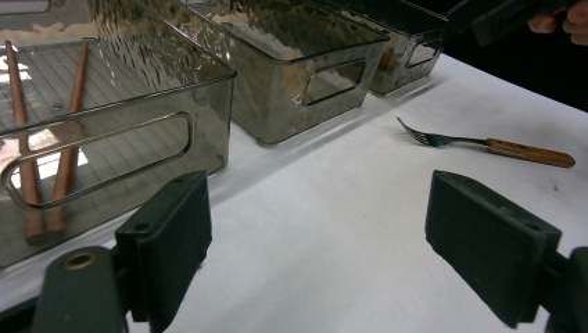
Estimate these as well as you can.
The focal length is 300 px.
[INFO] depth of the spot at pixel (415, 262) (cm): 19.5
[INFO] the spot at pixel (284, 196) to the spot at pixel (427, 297) depth separation (cm): 4.0
[INFO] Euclidean the spot at pixel (307, 117)–the spot at pixel (415, 262) (cm): 14.5
[INFO] camera range to the spot at pixel (307, 117) (cm): 26.7
[INFO] the spot at pixel (354, 54) or the spot at pixel (415, 129) farther away: spot at pixel (415, 129)
